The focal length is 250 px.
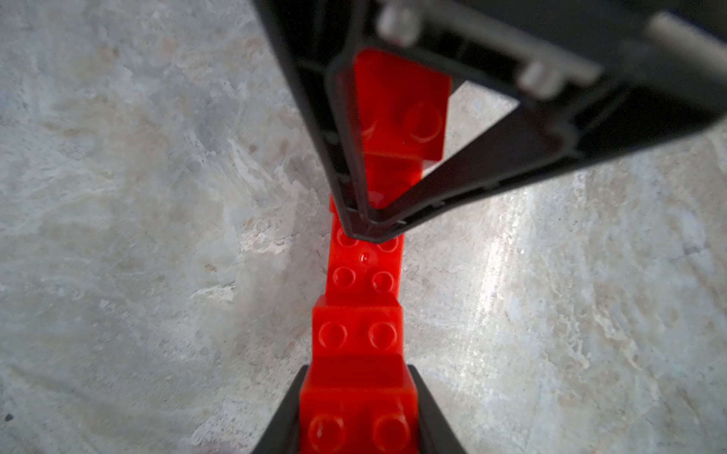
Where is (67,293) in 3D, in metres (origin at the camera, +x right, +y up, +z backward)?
(-0.168, -0.034, -0.147)

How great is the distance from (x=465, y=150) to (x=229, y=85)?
143 millimetres

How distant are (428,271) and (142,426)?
0.186 meters

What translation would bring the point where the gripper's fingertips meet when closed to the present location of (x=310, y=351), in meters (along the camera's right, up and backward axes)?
(-0.028, -0.015, -0.051)

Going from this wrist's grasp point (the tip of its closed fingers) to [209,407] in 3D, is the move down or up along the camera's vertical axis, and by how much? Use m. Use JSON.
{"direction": "down", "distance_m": 0.045}

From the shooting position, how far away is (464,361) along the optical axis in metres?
0.147

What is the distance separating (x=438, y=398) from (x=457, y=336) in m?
0.036

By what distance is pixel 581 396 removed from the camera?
147mm

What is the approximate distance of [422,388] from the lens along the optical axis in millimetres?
79

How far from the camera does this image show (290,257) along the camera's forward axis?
5.75 inches

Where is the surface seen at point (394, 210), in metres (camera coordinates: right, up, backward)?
(0.011, 0.006, -0.078)

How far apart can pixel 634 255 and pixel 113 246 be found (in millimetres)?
300

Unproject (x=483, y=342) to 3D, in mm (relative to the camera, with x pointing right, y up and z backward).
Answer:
(73, -60, -147)

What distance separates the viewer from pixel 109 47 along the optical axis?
14.5cm

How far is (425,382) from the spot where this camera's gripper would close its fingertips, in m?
0.072

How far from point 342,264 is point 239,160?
9.0cm

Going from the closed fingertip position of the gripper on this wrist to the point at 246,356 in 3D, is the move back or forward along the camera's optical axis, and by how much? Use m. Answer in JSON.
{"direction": "forward", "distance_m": 0.052}

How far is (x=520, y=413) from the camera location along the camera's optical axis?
14.7 cm

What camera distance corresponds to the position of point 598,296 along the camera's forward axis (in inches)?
5.77

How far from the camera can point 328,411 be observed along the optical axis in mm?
67

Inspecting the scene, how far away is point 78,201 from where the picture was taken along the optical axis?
0.146 metres

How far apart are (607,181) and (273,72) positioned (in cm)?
20.0
